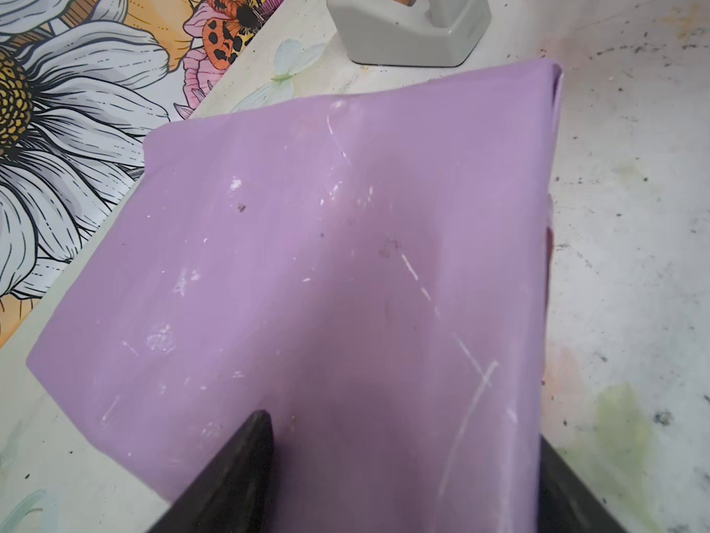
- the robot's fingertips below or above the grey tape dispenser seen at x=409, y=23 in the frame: below
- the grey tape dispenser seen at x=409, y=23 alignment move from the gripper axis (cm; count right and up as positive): (+1.8, +9.9)
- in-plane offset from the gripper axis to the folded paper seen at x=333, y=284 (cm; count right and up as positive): (-1.6, +2.6)
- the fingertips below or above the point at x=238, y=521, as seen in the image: above
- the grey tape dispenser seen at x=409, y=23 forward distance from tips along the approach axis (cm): 21.6
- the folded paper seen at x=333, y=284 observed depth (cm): 10.8
